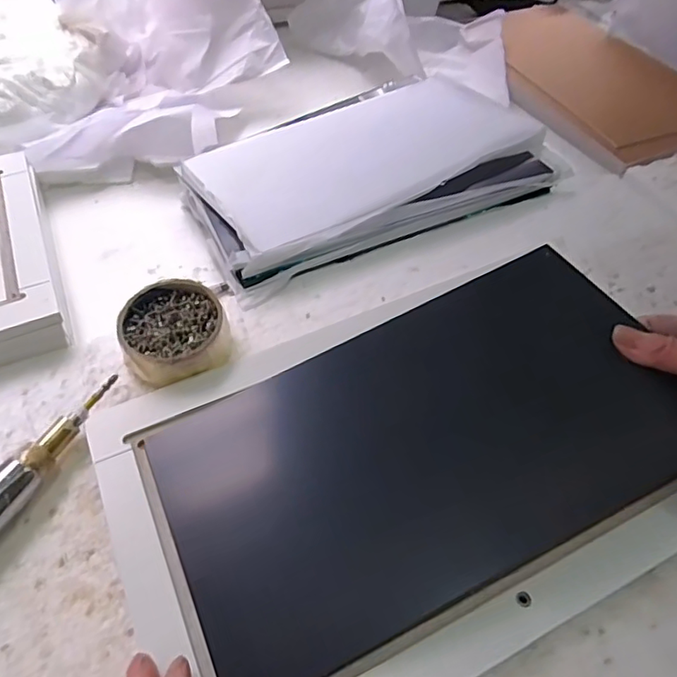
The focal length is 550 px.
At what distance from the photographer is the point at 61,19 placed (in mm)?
710

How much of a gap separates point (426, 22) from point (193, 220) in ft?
1.751

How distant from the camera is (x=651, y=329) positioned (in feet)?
1.363

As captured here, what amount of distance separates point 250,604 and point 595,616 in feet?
3.020

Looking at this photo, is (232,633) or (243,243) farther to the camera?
(232,633)

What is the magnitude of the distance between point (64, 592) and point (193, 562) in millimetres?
837

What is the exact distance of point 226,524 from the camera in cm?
115.8

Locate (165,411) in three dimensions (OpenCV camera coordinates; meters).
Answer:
(-0.133, 0.056, 0.418)

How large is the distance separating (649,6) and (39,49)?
0.868 meters

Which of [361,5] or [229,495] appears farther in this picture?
[229,495]

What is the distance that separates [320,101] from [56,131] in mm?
342

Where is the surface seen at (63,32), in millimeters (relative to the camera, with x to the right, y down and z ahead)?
(-363, -403, 692)

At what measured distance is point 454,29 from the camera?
84.3 centimetres

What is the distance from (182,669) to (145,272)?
363mm

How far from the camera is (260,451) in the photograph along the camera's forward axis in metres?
1.185

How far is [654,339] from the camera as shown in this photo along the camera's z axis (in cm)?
39.0

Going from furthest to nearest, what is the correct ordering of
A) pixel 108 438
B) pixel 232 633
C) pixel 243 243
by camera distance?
pixel 232 633
pixel 243 243
pixel 108 438

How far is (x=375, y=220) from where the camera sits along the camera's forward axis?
538mm

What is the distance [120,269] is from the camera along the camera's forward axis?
1.788 ft

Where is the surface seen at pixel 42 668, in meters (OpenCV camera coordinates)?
(-0.172, 0.191, 0.318)

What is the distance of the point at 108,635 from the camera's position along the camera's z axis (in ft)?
1.083

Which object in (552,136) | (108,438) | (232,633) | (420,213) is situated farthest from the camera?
(232,633)
